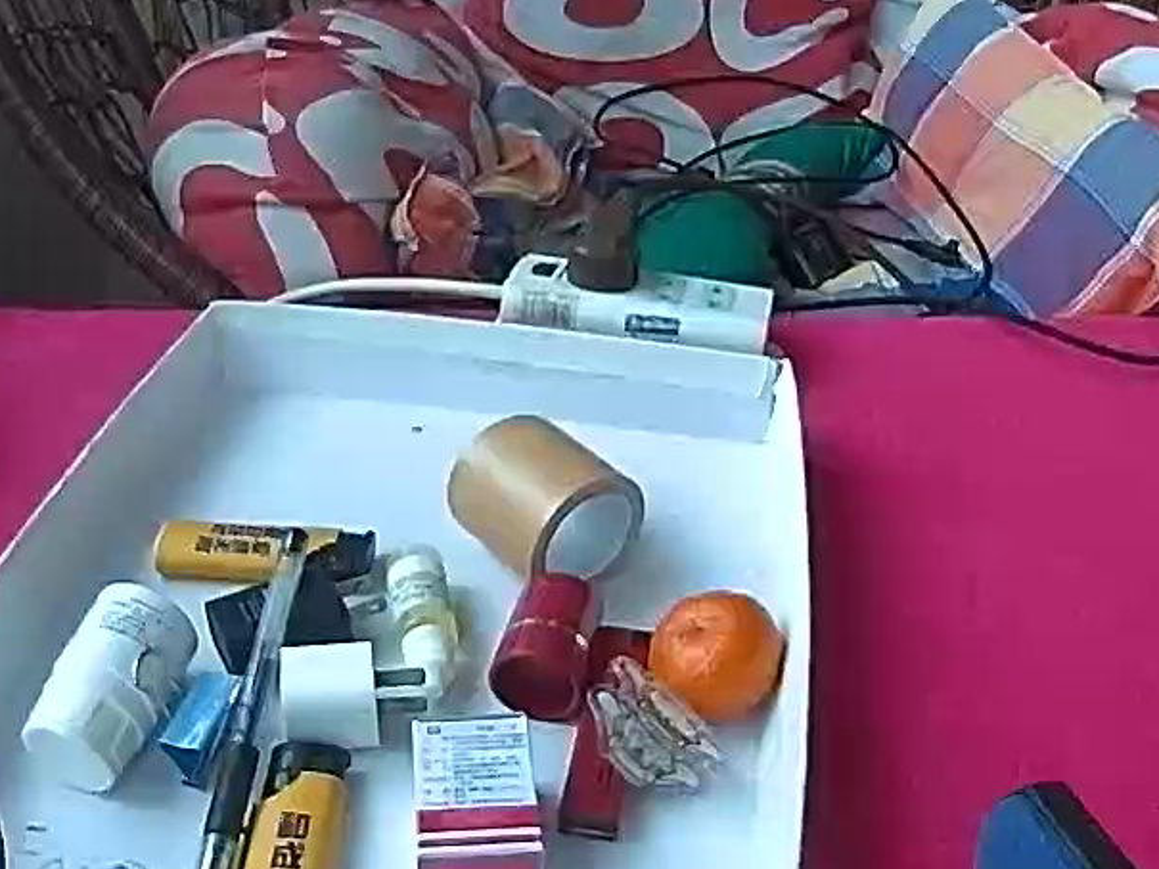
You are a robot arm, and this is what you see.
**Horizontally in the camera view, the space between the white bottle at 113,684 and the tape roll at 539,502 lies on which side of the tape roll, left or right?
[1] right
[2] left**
2

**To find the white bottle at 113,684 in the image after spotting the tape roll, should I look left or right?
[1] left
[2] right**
1

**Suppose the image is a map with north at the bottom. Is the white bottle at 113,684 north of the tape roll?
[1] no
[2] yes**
2

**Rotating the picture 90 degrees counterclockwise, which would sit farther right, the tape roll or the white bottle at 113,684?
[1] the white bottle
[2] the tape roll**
1

